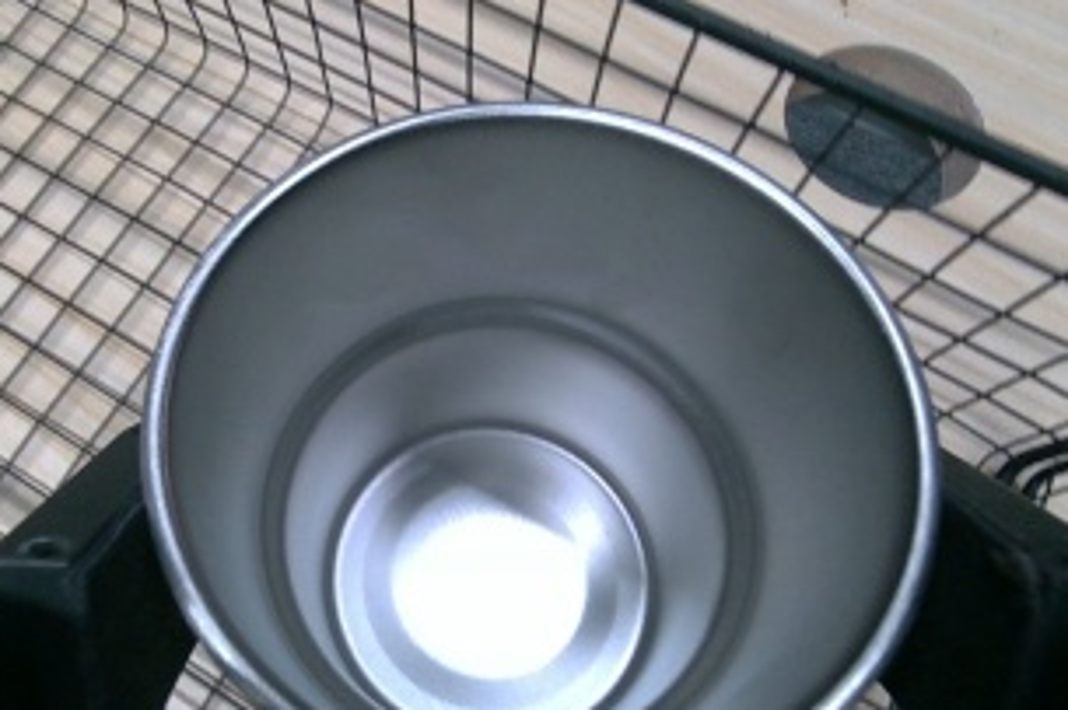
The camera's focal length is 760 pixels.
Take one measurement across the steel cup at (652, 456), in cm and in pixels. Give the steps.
Actual span ≈ 6.7 cm
Edges: (148, 456), (933, 456)
Span in the image = 933 - 148 = 785 px
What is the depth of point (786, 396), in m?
0.081
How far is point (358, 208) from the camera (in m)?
0.079
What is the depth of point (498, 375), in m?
0.101
